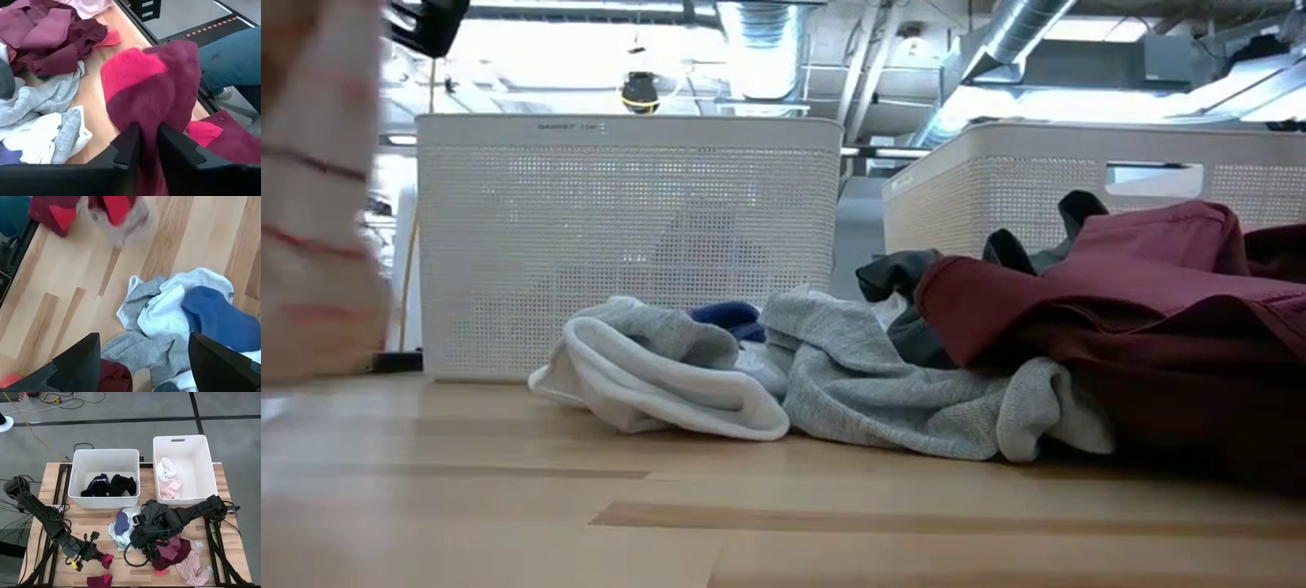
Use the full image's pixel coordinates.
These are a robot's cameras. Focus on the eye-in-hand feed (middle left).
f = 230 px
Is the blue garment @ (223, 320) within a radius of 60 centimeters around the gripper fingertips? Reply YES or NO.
YES
